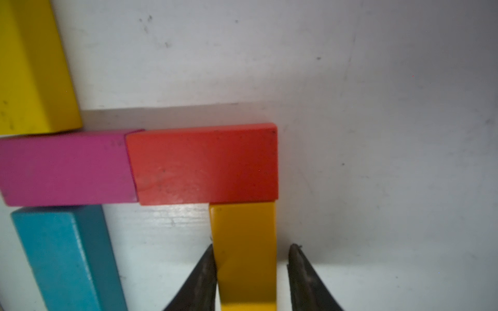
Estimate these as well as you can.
distance left right from fingers to the amber bar at x=245, y=255? Give it in centimeters.
Answer: 0.6 centimeters to the left.
